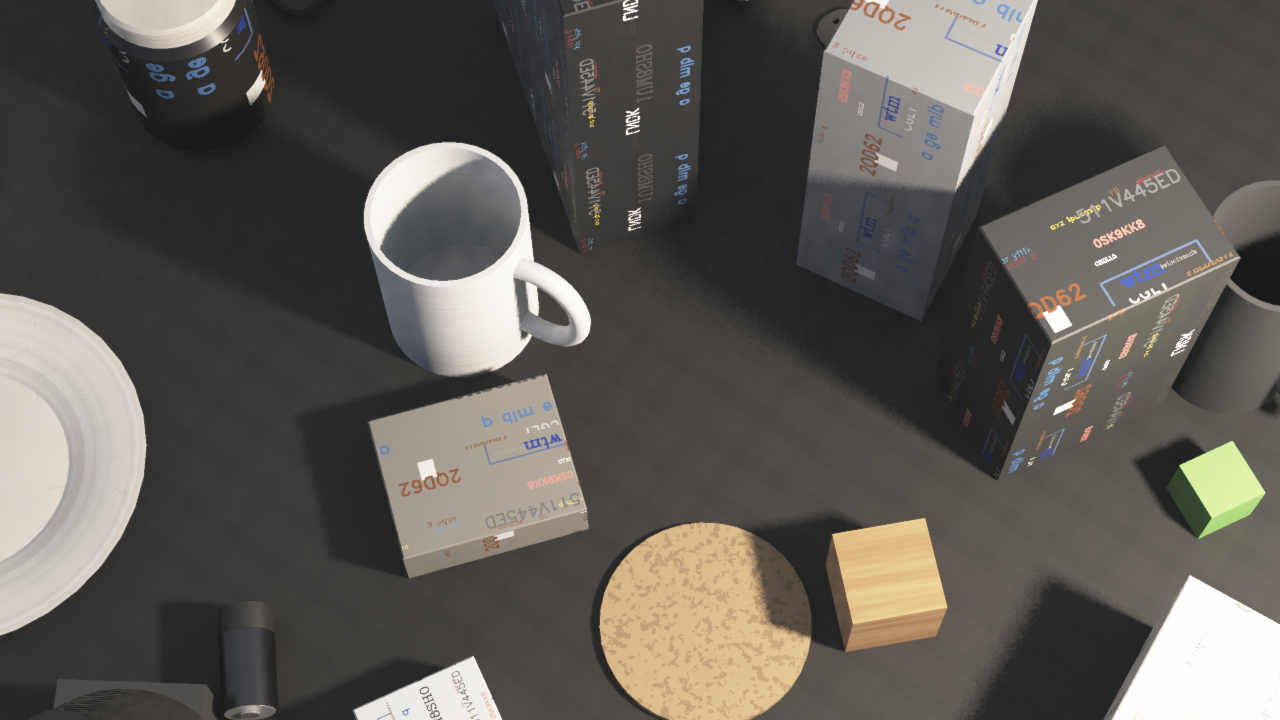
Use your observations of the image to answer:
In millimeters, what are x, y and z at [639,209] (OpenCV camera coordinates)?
(0, -75, 1078)

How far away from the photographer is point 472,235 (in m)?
1.09

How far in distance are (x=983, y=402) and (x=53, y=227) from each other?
48.1cm

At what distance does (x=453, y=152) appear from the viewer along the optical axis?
1.01 metres

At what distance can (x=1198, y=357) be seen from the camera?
40.42 inches

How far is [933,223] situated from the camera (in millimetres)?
994

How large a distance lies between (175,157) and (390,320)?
16.2 cm

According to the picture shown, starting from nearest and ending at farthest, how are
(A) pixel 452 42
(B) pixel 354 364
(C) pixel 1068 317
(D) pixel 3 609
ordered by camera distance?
(C) pixel 1068 317 < (D) pixel 3 609 < (B) pixel 354 364 < (A) pixel 452 42

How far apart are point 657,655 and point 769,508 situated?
0.303 feet

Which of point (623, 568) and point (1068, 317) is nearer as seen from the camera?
point (1068, 317)

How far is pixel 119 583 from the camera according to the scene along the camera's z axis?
1.03m

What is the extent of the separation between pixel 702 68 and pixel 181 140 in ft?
0.90

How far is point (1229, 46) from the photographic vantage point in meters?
1.15

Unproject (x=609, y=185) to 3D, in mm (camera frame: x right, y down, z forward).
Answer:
(-15, -85, 1046)

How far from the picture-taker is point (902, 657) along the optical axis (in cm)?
101.2

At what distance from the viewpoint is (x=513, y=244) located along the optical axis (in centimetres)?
99.0

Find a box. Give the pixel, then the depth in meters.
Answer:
[1081,310], 0.911 meters
